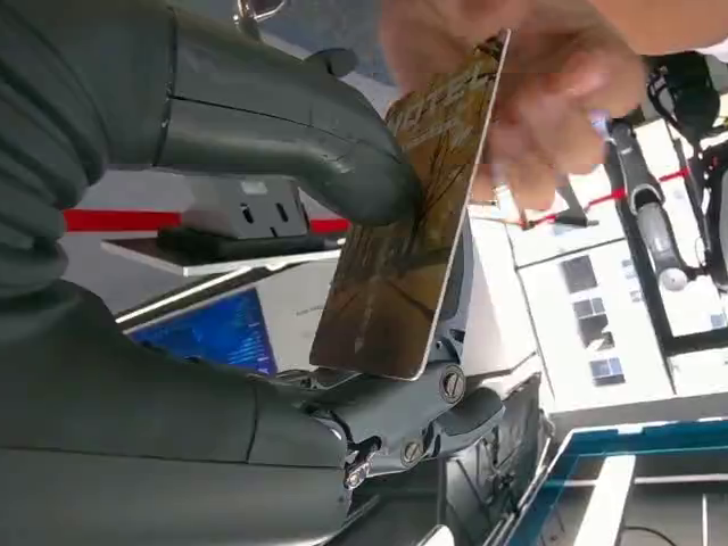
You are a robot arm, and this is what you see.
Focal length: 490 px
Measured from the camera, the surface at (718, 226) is 1.46 m away.
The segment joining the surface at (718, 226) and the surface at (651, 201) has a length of 0.22 m.
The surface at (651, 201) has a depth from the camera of 1.60 m.
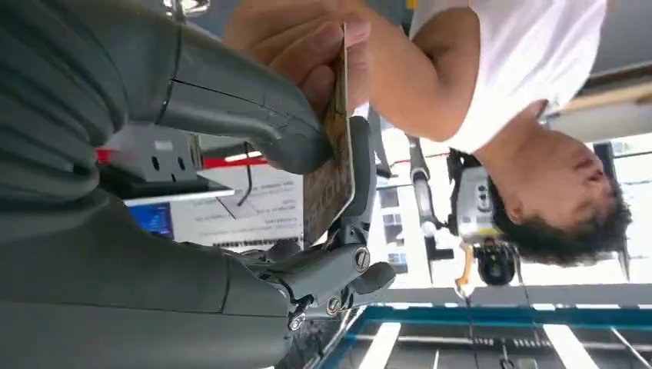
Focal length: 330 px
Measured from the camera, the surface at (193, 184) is 1.17 m away.
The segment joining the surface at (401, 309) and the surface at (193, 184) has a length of 3.70 m.
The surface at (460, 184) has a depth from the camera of 1.72 m.
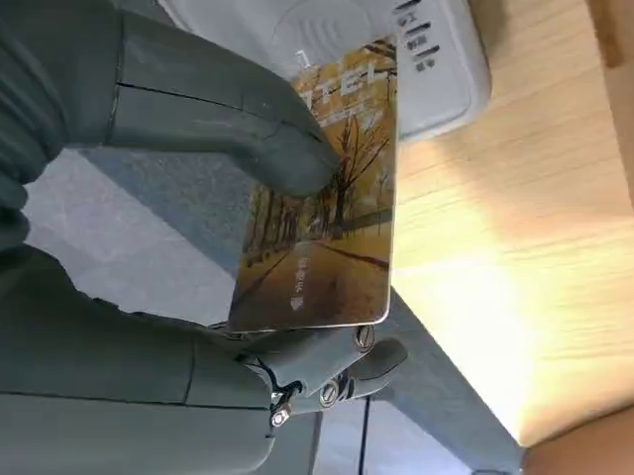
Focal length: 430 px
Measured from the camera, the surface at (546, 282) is 0.26 m away.
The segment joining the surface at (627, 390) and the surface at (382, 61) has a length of 0.37 m.
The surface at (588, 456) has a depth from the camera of 0.40 m.
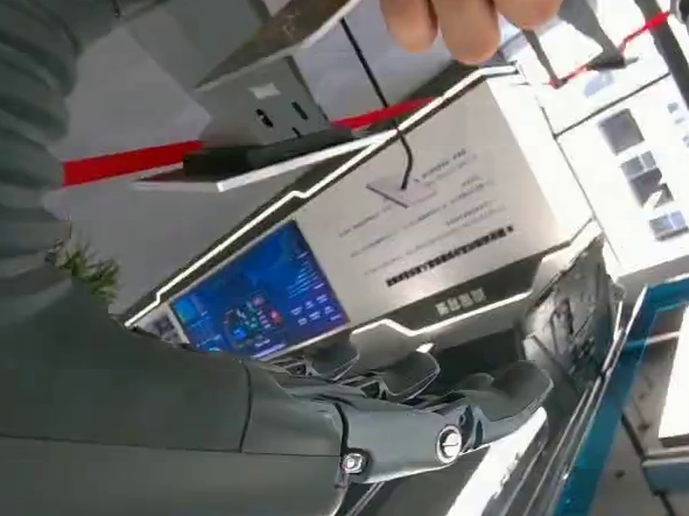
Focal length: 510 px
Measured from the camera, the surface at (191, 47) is 1.06 m away.
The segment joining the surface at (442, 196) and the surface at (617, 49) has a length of 2.89 m.
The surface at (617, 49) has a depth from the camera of 2.93 m.
